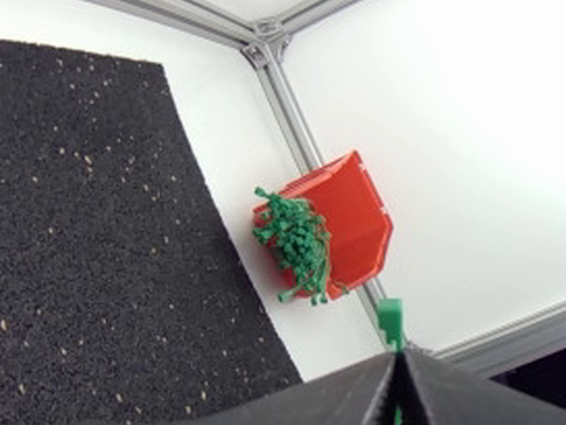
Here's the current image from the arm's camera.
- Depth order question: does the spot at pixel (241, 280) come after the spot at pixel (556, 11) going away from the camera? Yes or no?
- No.
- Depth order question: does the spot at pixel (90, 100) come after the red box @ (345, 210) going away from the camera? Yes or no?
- No.
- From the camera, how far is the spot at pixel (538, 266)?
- 77.1 cm.
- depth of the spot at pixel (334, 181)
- 74.7 cm.
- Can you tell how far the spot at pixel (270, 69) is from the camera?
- 85.8 cm.
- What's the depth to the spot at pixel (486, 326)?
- 82.4 cm.
